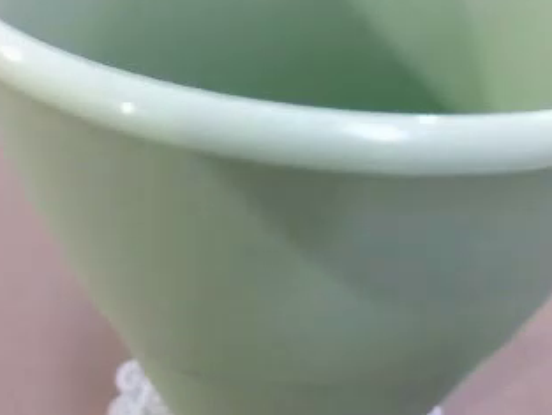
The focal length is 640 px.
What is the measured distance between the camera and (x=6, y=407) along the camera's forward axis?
0.586 feet

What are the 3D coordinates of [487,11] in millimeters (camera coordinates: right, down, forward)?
(38, -36, 108)

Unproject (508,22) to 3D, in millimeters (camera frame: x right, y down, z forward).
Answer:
(41, -33, 106)

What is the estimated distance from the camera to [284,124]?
4.0 centimetres

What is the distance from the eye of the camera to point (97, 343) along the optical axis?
192 mm

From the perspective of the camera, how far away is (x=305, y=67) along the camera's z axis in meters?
0.124

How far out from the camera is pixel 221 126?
4.0cm

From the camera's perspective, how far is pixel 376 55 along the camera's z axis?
12.4cm

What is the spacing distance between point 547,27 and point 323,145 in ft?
0.256

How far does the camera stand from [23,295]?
20.1 centimetres

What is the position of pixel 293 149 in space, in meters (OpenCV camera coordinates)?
(0.001, -0.004, 0.040)

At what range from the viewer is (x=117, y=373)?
7.35 inches

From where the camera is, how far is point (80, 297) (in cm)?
20.0
